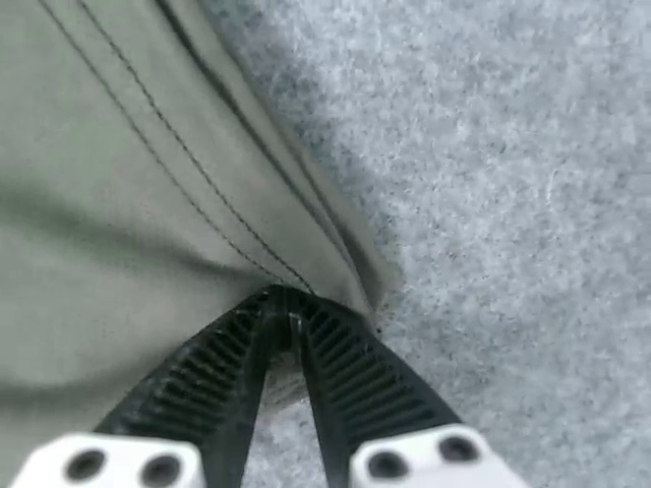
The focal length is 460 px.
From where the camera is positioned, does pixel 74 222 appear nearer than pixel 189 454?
No

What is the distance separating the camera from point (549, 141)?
4.68 inches

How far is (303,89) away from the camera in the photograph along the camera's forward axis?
0.369 feet

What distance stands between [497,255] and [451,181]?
0.025 metres

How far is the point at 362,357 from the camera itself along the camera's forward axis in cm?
10.2

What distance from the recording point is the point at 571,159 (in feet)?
0.394

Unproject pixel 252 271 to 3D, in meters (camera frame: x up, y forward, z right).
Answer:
(-0.009, 0.121, -0.017)

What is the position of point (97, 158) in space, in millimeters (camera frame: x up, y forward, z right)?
(19, 112, -54)

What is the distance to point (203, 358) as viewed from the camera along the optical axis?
10.0 cm

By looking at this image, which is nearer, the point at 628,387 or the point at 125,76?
the point at 125,76

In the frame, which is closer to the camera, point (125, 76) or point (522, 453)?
point (125, 76)

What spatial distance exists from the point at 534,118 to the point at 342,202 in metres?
0.053

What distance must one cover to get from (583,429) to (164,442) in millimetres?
128

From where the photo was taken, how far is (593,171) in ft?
0.398

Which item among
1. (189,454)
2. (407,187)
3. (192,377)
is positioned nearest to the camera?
(189,454)

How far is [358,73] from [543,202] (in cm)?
5.9

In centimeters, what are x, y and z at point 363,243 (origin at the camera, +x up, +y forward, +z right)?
(-0.1, 12.2, 1.2)

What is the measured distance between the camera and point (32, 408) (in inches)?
4.95

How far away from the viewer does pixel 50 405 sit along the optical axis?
0.413 feet

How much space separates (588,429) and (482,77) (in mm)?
111

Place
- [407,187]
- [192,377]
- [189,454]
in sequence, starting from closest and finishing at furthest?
[189,454], [192,377], [407,187]

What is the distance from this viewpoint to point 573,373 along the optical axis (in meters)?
0.137

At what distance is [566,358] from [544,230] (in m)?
0.040
